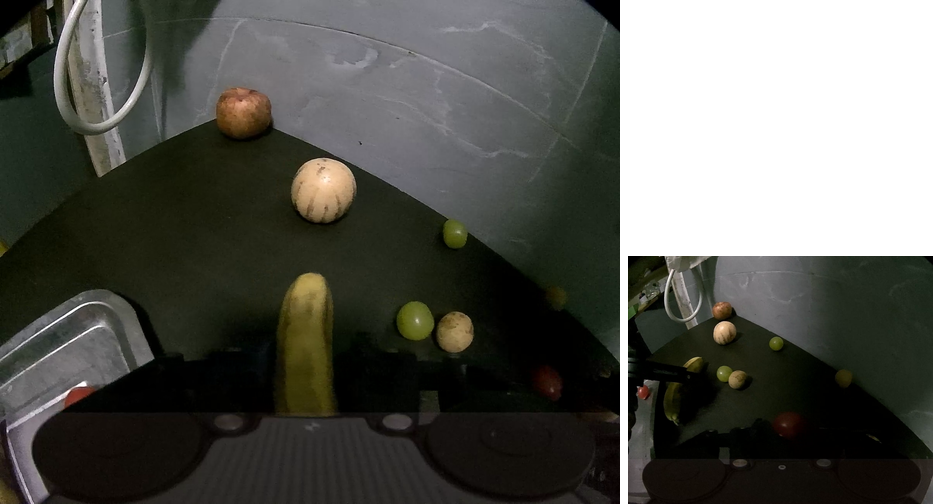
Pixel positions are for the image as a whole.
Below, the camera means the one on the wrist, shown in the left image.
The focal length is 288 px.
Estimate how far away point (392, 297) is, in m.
0.203
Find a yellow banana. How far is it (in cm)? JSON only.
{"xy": [306, 346], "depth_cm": 13.1}
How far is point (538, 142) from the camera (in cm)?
16.8
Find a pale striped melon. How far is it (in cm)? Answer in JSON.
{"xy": [324, 190], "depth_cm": 20.6}
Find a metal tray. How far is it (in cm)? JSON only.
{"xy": [73, 346], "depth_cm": 13.7}
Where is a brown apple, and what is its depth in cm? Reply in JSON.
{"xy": [243, 113], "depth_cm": 26.5}
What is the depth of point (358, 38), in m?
0.202
